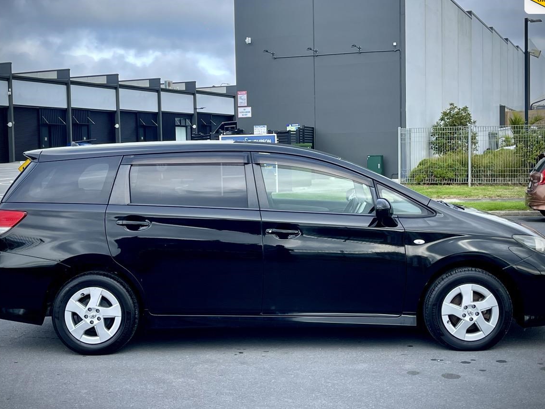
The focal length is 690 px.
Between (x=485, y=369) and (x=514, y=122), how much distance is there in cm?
4249

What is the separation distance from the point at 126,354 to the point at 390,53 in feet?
87.3

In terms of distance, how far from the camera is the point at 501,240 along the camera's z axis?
542 cm

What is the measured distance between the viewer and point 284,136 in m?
29.5

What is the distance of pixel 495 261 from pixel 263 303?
6.07 feet

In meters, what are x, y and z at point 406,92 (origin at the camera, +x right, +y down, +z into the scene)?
(5.93, -4.93, 30.26)

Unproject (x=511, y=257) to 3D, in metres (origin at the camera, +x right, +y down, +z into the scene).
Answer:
(1.88, 0.42, 5.39)

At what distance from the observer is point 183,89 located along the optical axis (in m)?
73.7

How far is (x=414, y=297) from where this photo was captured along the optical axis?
5406 millimetres

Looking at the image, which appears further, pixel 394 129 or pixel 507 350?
pixel 394 129

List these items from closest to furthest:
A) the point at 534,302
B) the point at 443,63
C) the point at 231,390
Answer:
the point at 231,390 → the point at 534,302 → the point at 443,63

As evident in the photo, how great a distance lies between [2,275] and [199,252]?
63.4 inches

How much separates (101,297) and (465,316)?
2876mm

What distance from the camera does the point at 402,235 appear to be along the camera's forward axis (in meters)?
5.39

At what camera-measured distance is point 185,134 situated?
7129 centimetres

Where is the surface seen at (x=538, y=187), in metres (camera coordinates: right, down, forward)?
(5.73, -0.38, 14.82)

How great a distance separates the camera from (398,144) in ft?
93.9

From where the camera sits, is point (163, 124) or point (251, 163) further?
point (163, 124)

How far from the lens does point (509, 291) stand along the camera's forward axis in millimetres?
5523

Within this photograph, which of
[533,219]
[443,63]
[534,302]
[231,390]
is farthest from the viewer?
[443,63]

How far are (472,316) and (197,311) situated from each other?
2168mm

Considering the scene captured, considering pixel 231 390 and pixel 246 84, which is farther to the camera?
pixel 246 84

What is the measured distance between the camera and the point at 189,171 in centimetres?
559
